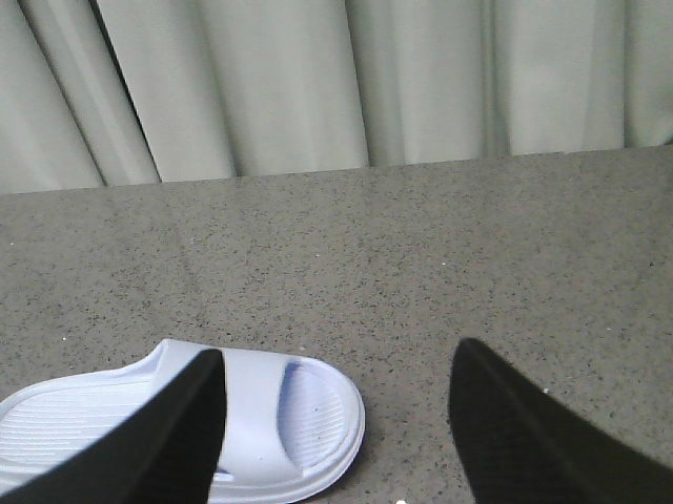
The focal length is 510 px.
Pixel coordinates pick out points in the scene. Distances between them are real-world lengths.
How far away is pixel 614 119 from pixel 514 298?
301 mm

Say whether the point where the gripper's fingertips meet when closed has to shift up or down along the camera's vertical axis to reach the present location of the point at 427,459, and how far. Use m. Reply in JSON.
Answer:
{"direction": "down", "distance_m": 0.096}

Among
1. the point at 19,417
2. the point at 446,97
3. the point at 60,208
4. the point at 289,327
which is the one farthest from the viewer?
the point at 60,208

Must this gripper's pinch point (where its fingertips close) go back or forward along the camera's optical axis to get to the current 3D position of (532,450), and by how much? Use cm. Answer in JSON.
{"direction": "back", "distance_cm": 4.4}

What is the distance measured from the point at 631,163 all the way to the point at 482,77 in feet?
0.604

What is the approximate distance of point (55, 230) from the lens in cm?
57.6

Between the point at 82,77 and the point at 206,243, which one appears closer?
the point at 206,243

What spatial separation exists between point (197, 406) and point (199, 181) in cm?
57.8

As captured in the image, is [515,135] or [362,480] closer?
[362,480]

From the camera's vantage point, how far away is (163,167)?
2.087 feet

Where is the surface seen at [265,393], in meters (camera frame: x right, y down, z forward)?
(-0.044, 0.089, 0.301)

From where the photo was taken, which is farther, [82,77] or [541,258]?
[82,77]

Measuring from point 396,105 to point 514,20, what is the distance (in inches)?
5.79

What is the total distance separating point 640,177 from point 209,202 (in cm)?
46.1

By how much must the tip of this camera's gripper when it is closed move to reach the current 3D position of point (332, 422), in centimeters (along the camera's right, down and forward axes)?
(-0.5, 7.5, 18.7)

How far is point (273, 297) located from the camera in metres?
0.438

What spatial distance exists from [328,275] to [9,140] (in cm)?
46.4

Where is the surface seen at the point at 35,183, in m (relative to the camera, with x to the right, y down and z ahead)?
(-0.392, -0.075, 0.668)

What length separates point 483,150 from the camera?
24.15 inches

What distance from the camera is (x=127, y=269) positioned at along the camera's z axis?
1.635 ft

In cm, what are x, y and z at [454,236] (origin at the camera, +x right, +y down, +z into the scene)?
(10.7, -0.4, 48.2)

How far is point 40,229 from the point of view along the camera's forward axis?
58.2 cm

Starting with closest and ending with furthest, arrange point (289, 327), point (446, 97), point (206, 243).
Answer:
1. point (289, 327)
2. point (206, 243)
3. point (446, 97)

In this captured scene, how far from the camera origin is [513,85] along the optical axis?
572 millimetres

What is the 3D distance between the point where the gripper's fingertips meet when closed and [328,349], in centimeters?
27.0

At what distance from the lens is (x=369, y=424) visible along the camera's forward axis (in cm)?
32.6

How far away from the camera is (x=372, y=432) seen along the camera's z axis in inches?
12.65
